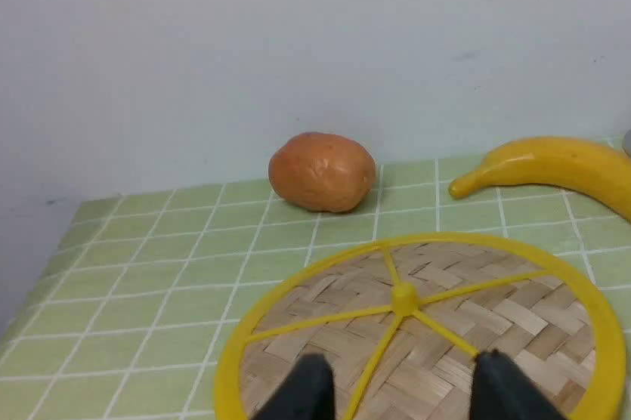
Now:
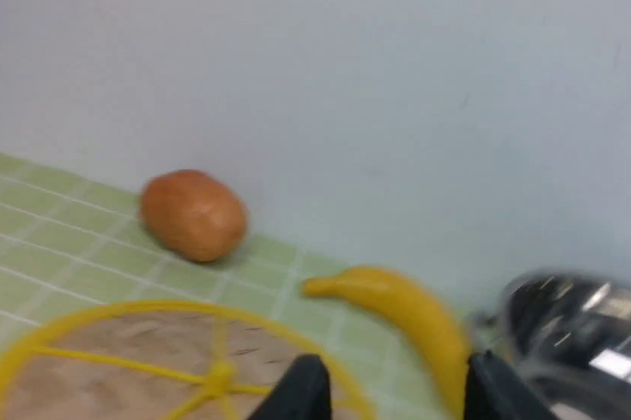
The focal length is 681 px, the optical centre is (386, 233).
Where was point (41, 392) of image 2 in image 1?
[265, 372]
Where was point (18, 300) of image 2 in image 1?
[214, 306]
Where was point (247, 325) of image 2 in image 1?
[413, 247]
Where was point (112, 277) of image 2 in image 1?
[280, 255]
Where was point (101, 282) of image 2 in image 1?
[273, 263]
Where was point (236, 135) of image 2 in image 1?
[327, 81]
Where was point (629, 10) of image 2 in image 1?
out of view
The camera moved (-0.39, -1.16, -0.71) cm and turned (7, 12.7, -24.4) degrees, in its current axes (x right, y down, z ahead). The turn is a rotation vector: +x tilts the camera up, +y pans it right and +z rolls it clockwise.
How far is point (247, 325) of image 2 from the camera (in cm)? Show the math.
In image 1: (413, 247)
Lens distortion: small
With the camera's turn undone = (413, 247) rotated by (-7, -12.7, 24.4) degrees = (238, 307)
Disparity in y = 307 - 325 = -18 px
Pixels from centre = 307 - 233 = 74 px
Depth = (focal length × move down - pixels from centre × move ahead) / disparity = (681 × (-1.16) - 74 × (-0.71)) / (-18) = (-789.96 - (-52.54)) / (-18) = -737.42 / (-18) = 41.0 cm
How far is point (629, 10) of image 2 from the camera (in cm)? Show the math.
In image 1: out of view, so can't triangulate
Depth by eye ≈ 47.4 cm
